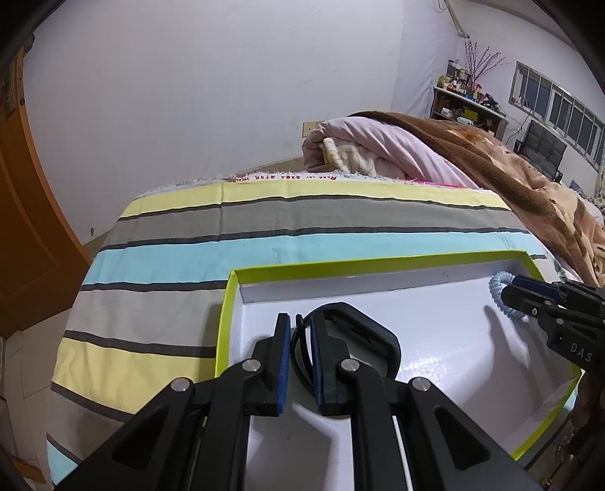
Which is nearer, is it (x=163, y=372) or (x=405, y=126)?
(x=163, y=372)

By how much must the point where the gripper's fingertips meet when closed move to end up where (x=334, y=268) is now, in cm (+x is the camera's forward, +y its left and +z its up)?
(1.1, -2.2, 2.9)

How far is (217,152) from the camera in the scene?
0.987 meters

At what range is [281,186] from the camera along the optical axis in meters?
0.253

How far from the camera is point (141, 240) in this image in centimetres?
19.3

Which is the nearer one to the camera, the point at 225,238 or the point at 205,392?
the point at 205,392

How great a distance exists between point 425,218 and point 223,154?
104.9 centimetres

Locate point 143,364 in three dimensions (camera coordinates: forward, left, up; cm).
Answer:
(11.6, 10.2, -6.9)

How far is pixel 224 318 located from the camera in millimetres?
113

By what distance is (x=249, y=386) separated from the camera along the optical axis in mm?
69

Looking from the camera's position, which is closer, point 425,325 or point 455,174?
point 425,325

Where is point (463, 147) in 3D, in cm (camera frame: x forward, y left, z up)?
(43.2, -41.8, 28.6)

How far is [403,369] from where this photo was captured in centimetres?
12.2

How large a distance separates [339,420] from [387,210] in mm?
202

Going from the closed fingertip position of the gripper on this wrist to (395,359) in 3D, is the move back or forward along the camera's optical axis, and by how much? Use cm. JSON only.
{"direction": "back", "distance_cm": 1.8}

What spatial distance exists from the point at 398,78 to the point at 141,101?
5.411ft

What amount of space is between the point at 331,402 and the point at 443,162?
0.503m

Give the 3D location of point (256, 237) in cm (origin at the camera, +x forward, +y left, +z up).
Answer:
(19.9, 3.6, 2.0)

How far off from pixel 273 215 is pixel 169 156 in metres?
0.954

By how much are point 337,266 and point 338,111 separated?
4.598ft

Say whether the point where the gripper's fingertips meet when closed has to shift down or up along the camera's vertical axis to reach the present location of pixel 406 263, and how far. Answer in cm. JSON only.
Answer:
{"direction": "up", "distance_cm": 3.2}

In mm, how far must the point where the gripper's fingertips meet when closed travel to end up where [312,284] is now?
26

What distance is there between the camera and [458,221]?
22.9 centimetres

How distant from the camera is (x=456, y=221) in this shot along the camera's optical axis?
0.747 ft

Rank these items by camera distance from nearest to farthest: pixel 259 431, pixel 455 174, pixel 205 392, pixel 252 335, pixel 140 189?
pixel 205 392 → pixel 259 431 → pixel 252 335 → pixel 455 174 → pixel 140 189

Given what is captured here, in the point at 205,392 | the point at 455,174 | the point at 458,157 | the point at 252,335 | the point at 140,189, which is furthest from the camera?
the point at 140,189

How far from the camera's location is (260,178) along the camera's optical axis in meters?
0.262
